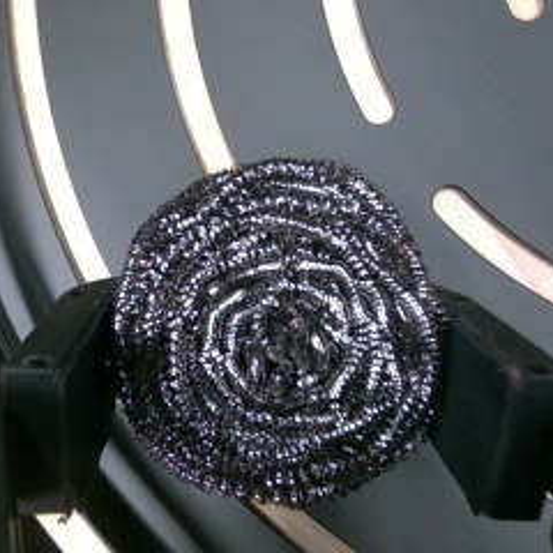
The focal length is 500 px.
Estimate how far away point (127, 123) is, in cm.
12.8
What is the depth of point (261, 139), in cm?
12.3
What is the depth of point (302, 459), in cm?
6.9
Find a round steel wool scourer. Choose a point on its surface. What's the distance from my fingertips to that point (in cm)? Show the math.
Where the fingertips would meet: pixel (250, 305), depth ~ 11.2 cm
Round steel wool scourer: pixel (282, 316), depth ~ 6.7 cm
Ahead = object depth - fingertip depth = 6.7 - 11.2 = -4.5 cm
Right of the fingertips ~ 0.1 cm
Down from the fingertips ~ -0.1 cm
Straight-line distance = sqrt(ahead**2 + right**2 + down**2) = sqrt((-4.5)**2 + 0.1**2 + (-0.1)**2) = 4.5 cm
